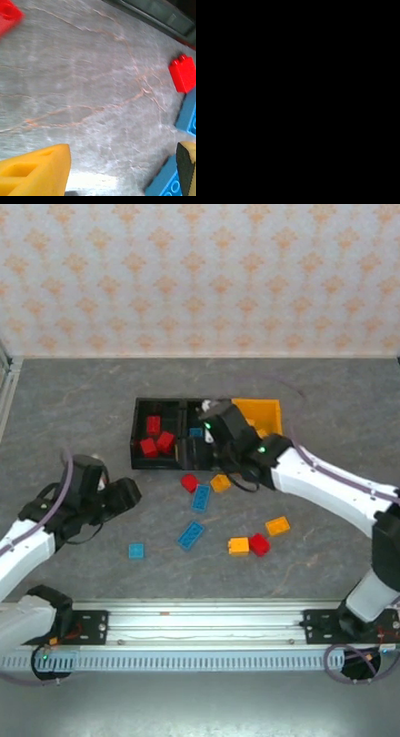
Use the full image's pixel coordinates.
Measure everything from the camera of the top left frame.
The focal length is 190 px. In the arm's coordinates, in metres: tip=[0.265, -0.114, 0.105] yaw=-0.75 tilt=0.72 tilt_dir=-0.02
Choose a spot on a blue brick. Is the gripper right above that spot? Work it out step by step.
Blue brick: pixel (165, 184)
Where the gripper would land: (67, 121)
Error right in the picture ≈ 0.104 m
Error up in the picture ≈ -0.081 m
Picture right, in the arm's axes = (cos(yaw), sin(yaw)) = (cos(-0.75), sin(-0.75)) = (0.732, -0.682)
Picture up, in the arm's axes = (-sin(yaw), cos(yaw)) = (0.682, 0.732)
Move = error right * picture right + error up * picture up = 0.104 * (0.732, -0.682) + (-0.081) * (0.682, 0.732) = (0.021, -0.130) m
Goal = tip + move = (0.265, -0.114) + (0.021, -0.130) = (0.286, -0.244) m
Length of the move = sqrt(0.021^2 + (-0.130)^2) = 0.132 m
Lined up (within 0.02 m)? 0.132 >= 0.02, so no
